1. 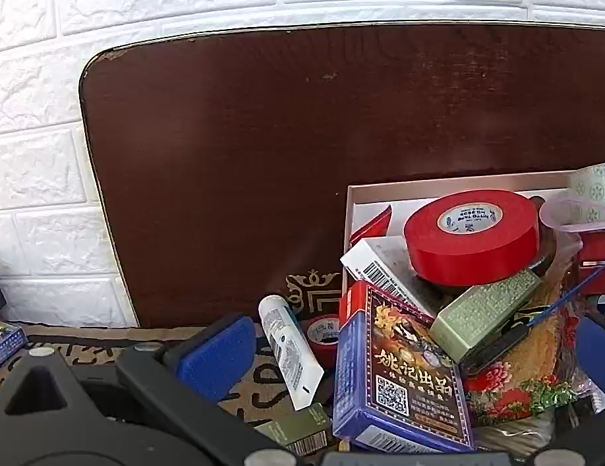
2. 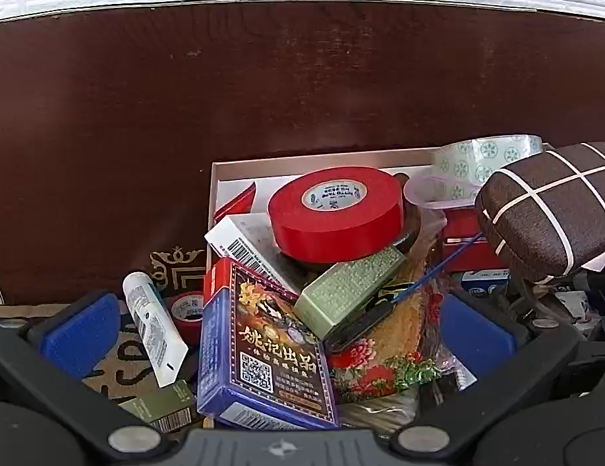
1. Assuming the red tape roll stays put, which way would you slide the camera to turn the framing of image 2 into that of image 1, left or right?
left
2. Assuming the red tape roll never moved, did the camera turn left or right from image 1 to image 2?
right
